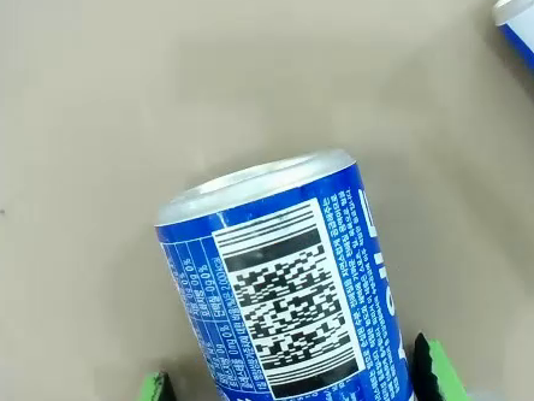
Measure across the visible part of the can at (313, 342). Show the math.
True size ~ 4.7 cm
Opposite edges: (211, 373), (396, 318)
Size in pixels = sqrt((396 - 211)**2 + (373 - 318)**2) = 193 px
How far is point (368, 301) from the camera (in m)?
0.095
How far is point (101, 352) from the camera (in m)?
0.148
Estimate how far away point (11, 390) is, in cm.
15.4
